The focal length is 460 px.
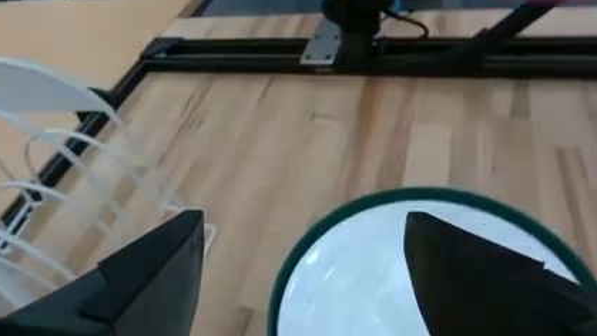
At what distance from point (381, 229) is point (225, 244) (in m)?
0.168

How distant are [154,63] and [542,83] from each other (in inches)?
23.06

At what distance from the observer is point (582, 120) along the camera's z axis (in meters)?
0.545

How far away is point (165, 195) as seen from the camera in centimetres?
56.0

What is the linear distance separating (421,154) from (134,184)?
14.06 inches

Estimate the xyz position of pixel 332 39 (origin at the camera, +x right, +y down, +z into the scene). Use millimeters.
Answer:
(51, -199, 712)

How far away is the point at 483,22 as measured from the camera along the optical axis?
2.317ft

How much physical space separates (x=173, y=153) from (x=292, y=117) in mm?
170

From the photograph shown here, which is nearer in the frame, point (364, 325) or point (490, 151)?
point (364, 325)

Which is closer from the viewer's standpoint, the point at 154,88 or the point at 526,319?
the point at 526,319

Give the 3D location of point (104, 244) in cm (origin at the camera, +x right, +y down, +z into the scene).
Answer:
(-22.5, 8.8, 51.9)

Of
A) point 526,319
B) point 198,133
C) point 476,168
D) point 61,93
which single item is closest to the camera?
point 526,319

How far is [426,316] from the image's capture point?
98 millimetres

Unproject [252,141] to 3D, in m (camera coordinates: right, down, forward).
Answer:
(-0.062, -0.035, 0.609)

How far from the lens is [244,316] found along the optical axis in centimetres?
43.2

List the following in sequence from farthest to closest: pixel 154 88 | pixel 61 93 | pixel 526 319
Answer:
pixel 154 88 → pixel 61 93 → pixel 526 319

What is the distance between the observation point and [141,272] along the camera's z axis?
7.2 centimetres

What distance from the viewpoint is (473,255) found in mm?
83

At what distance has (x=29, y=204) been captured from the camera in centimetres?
55.6

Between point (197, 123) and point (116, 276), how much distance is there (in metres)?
0.604

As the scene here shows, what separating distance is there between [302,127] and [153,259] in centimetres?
54.0

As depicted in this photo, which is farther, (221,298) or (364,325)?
(221,298)

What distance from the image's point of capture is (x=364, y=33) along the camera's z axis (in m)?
0.649
